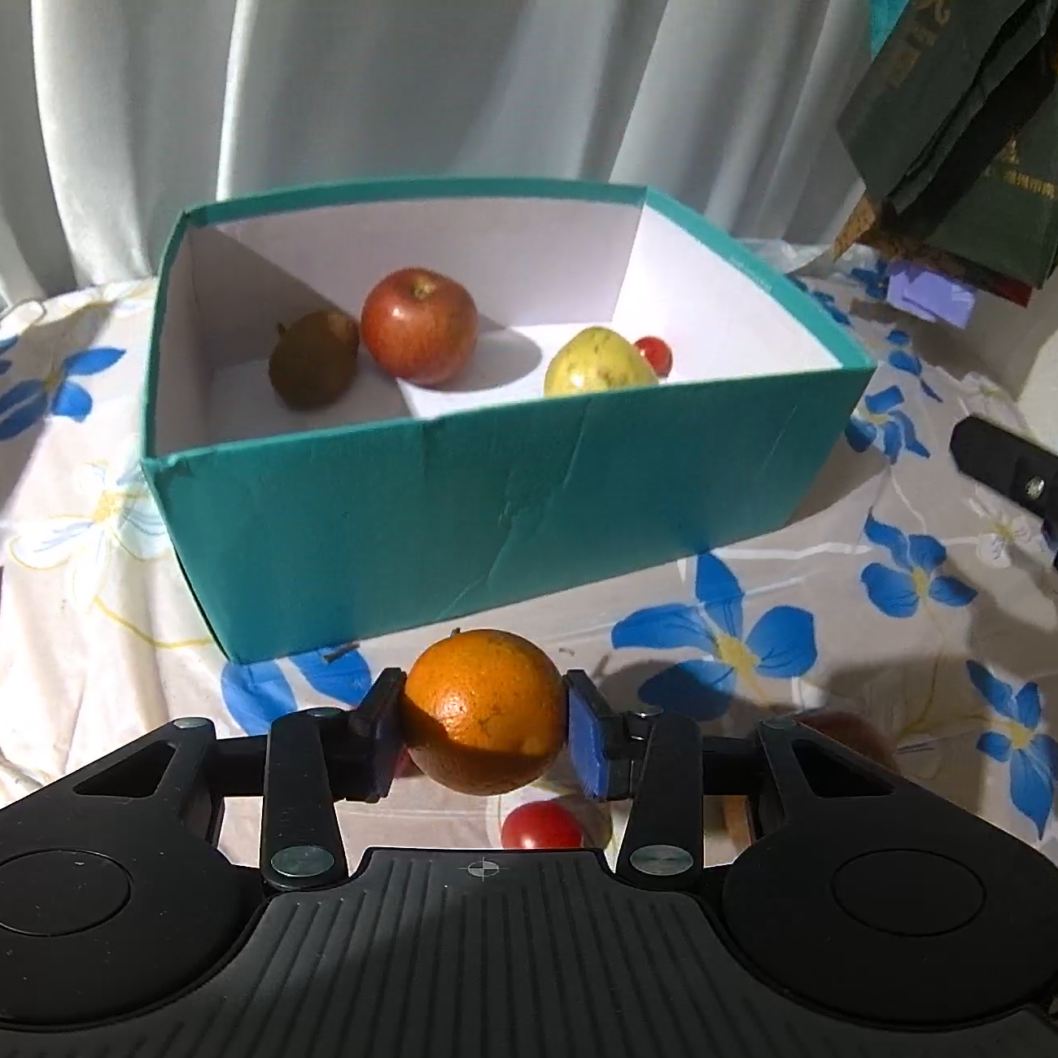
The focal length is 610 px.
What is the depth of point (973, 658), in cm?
25.6
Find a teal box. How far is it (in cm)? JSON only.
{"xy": [480, 505], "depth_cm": 19.4}
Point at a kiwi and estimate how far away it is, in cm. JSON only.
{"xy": [313, 359], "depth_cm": 30.3}
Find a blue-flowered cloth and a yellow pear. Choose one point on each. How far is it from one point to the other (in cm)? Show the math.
Blue-flowered cloth: at (765, 603), depth ≈ 26.9 cm
Yellow pear: at (598, 363), depth ≈ 27.9 cm
Difference across the image ≈ 14.0 cm
Depth difference = 27.9 - 26.9 = 1.0 cm
Straight-line distance = sqrt(difference across the image^2 + depth difference^2) = sqrt(14.0^2 + 1.0^2) = 14.0 cm
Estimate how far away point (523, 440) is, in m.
0.177
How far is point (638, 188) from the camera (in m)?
0.331
